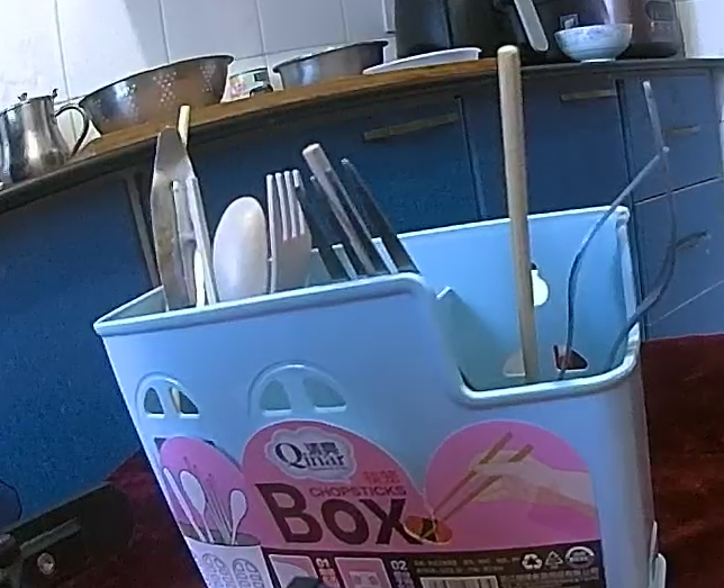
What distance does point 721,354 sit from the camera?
40.9 cm

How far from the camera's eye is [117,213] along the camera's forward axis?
0.696 meters

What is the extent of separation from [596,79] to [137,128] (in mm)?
790

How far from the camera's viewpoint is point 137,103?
84.3 centimetres

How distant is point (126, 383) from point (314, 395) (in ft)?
0.293

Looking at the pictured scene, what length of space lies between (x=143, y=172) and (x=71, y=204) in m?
0.085

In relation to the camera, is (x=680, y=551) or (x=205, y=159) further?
(x=205, y=159)

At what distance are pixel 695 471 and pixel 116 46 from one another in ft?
3.912

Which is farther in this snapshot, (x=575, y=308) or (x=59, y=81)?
(x=59, y=81)

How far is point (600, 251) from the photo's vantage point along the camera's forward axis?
0.218m

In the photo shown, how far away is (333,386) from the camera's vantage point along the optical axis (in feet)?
0.665

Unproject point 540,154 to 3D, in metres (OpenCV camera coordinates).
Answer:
(0.271, -0.224, 1.053)

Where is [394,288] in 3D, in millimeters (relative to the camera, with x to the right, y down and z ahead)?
(9, -1, 185)

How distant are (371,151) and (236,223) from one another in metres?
0.610

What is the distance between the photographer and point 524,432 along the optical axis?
0.186 m

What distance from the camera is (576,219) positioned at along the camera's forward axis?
221 mm

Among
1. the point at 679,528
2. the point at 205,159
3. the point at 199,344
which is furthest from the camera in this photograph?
the point at 205,159

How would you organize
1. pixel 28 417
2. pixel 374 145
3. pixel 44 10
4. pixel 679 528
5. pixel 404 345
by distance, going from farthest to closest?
pixel 44 10 → pixel 374 145 → pixel 28 417 → pixel 679 528 → pixel 404 345

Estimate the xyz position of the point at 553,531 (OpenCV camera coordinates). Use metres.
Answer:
(0.056, 0.071, 0.193)

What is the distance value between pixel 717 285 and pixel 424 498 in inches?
57.58

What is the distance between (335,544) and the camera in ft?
0.732

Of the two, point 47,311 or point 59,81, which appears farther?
point 59,81

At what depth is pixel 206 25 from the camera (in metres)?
1.250
